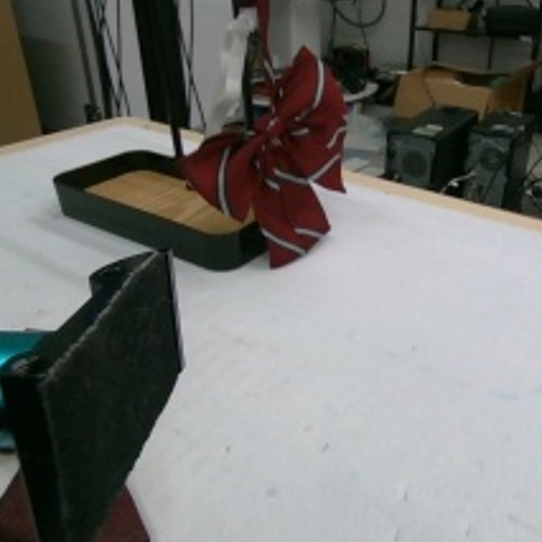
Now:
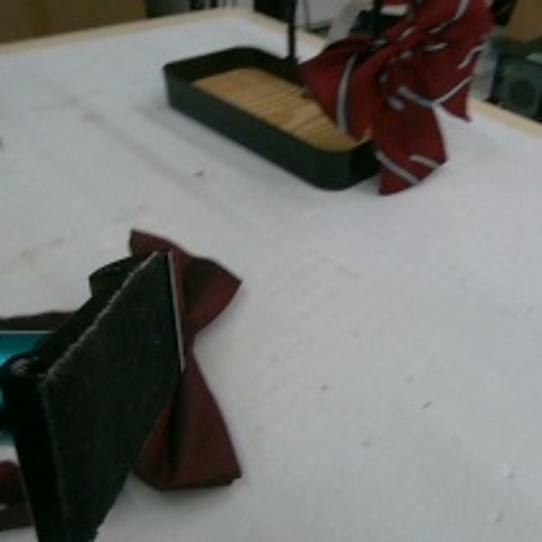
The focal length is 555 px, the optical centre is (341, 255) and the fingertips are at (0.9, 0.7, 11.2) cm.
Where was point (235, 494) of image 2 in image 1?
out of view
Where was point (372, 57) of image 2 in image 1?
[245, 147]
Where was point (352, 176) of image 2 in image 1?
[243, 255]
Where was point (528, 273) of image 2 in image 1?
[410, 317]
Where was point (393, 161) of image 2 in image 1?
[278, 236]
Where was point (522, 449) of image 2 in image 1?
[414, 470]
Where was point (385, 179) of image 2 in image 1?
[274, 253]
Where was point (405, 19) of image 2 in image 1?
[270, 111]
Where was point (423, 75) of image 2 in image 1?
[295, 157]
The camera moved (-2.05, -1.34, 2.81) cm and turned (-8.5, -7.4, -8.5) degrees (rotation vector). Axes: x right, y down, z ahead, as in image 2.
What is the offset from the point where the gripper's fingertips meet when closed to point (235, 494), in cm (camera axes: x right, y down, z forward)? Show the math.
Same point in image 1: out of view, so can't triangulate
Depth ≈ 19.9 cm
Right of the camera = (x - centre x) · depth / focal length = (235 - 341) · 19.9 / 555 = -3.8 cm
Down from the camera = (y - centre y) · depth / focal length = (494 - 255) · 19.9 / 555 = 8.6 cm
Offset = (right, down, depth) - fingertips = (-3.8, 8.6, 19.9) - (0.9, 0.7, 11.2) = (-4.7, 7.9, 8.7) cm
Between the fingers? no
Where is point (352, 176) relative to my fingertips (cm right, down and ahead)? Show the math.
Same point in image 1: (243, 255)
Lens distortion: small
With the camera's turn undone = (243, 255) rotated by (8.5, 7.4, 8.5) degrees = (322, 164)
Shift in x = 322 - 352 = -30 px
Pixels from centre = 322 - 341 = -19 px
Depth = (focal length · move right - pixels from centre · move ahead) / shift = (555 · (-2.05) - (-19) · 2.81) / (-30) = (-1137.75 - (-53.39)) / (-30) = -1084.36 / (-30) = 36.1 cm
Right of the camera = (x - centre x) · depth / focal length = (352 - 341) · 36.1 / 555 = 0.7 cm
Down from the camera = (y - centre y) · depth / focal length = (176 - 255) · 36.1 / 555 = -5.1 cm
Offset = (right, down, depth) - fingertips = (0.7, -5.1, 36.1) - (0.9, 0.7, 11.2) = (-0.2, -5.8, 24.9) cm
Between the fingers? no
